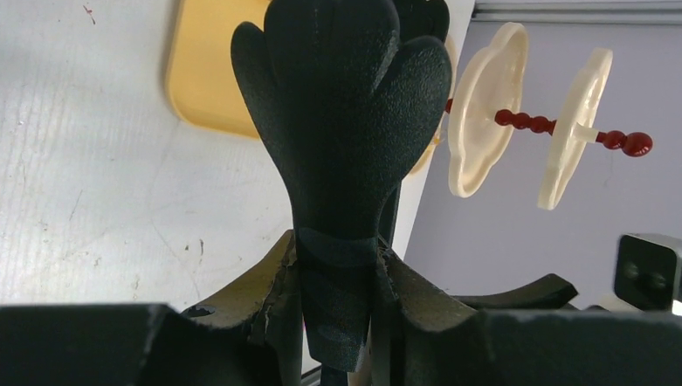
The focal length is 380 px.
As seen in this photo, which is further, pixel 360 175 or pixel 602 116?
pixel 602 116

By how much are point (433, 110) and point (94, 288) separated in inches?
12.79

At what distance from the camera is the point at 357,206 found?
0.317ft

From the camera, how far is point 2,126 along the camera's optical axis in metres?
0.23

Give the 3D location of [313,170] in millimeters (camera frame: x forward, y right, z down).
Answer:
(93, -7, -5)

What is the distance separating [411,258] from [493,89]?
422 mm

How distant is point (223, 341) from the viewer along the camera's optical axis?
0.143ft

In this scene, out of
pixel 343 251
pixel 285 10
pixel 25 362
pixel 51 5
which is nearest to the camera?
pixel 25 362

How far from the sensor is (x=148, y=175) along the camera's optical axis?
31.4 centimetres

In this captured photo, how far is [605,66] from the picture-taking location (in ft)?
1.44

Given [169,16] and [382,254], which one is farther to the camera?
[169,16]

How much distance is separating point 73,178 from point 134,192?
45mm

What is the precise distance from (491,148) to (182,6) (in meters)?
0.47

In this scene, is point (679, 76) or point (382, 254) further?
point (679, 76)

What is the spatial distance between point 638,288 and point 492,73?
13.23 inches

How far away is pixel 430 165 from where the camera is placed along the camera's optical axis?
79.1 cm

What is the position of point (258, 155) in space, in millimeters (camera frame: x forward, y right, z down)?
(401, -87, -40)

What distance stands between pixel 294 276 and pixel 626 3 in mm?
782

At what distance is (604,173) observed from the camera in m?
0.64

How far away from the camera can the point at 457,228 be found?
0.77 meters

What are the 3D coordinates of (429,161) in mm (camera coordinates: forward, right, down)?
(722, 168, -61)

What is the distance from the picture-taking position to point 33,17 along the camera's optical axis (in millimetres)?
231

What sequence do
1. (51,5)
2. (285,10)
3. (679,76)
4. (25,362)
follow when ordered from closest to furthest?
(25,362) < (285,10) < (51,5) < (679,76)
